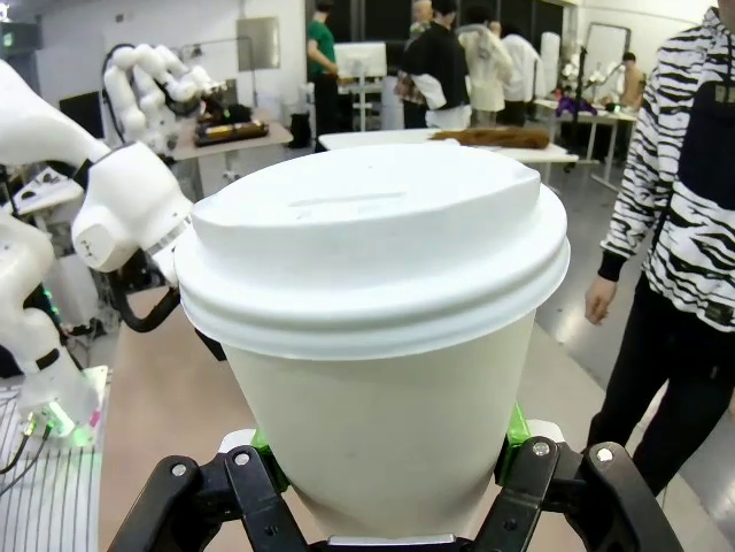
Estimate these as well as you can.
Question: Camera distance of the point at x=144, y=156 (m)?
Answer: About 0.45 meters.

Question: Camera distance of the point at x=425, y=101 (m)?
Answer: About 2.99 meters.

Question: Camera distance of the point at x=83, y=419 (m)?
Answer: About 0.70 meters.

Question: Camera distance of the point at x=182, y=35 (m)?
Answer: About 4.55 meters.

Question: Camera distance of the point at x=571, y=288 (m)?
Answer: About 2.44 meters.

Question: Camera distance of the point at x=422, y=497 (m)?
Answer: About 0.09 meters.

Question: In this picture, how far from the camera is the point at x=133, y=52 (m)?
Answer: About 1.57 meters.

